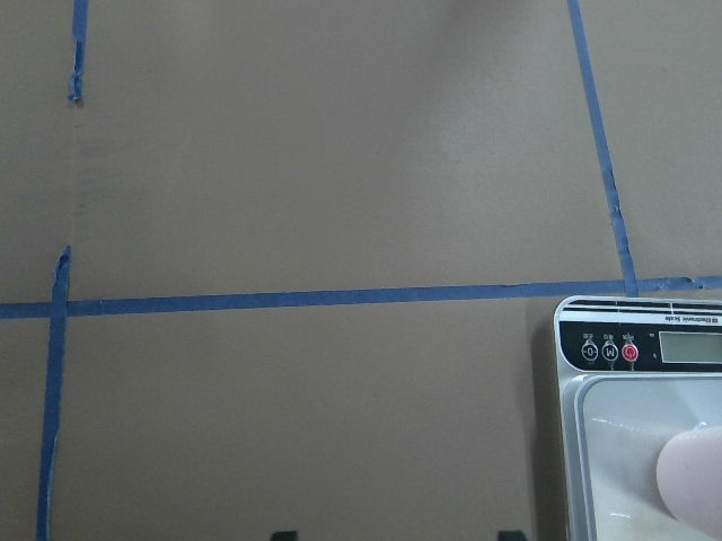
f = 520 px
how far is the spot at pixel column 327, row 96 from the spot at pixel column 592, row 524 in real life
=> It comes to 341 mm.
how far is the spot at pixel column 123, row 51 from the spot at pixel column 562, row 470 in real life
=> It comes to 424 mm.
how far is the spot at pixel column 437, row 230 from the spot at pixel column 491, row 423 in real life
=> It comes to 140 mm.
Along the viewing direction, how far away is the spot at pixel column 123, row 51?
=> The depth is 387 mm.
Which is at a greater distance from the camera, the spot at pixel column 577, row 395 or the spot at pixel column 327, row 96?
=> The spot at pixel column 327, row 96 sits farther back.
